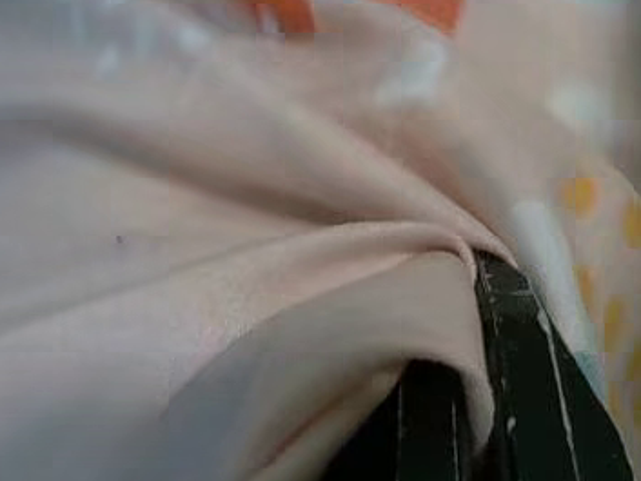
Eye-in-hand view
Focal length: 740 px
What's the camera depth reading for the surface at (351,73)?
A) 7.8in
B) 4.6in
B
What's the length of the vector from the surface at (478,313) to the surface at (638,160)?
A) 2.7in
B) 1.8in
A
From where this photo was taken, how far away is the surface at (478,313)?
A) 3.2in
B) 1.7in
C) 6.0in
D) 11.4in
A
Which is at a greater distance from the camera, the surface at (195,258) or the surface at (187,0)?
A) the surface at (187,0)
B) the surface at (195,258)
A
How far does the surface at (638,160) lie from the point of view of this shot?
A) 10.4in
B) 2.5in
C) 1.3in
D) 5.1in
D
